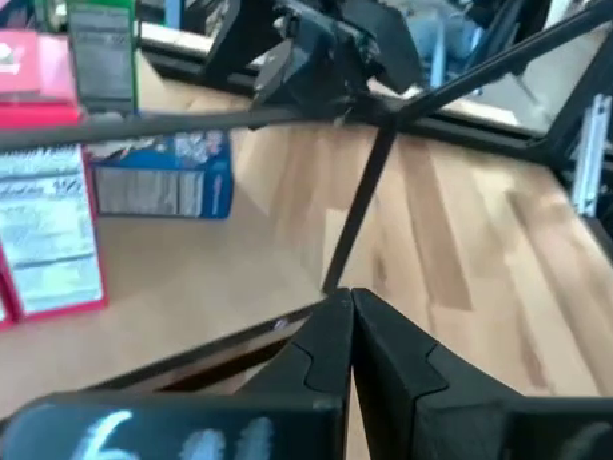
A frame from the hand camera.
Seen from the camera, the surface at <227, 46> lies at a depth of 315 millimetres.
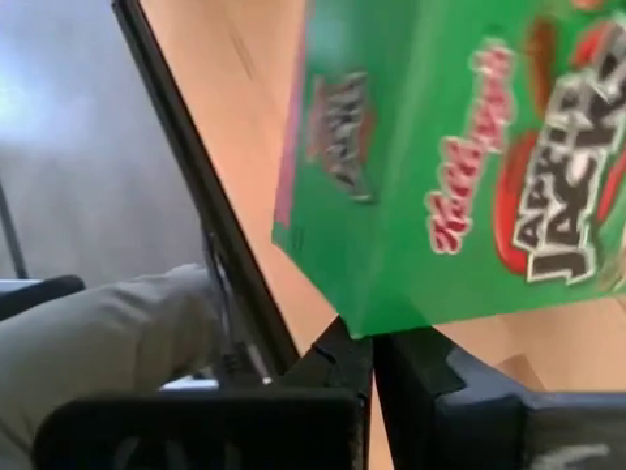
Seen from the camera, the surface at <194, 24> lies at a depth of 268 millimetres.
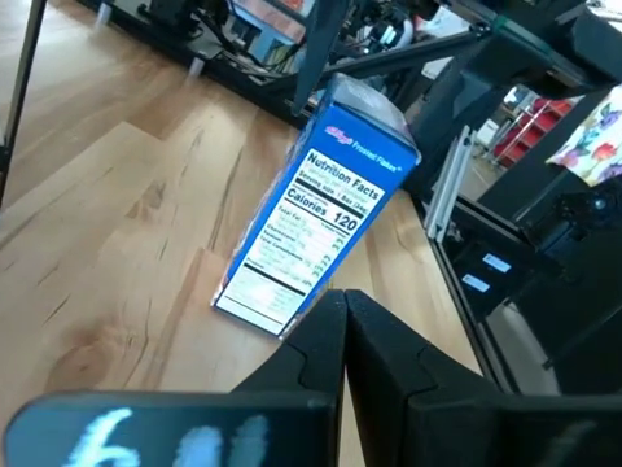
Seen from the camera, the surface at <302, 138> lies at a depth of 188 millimetres.
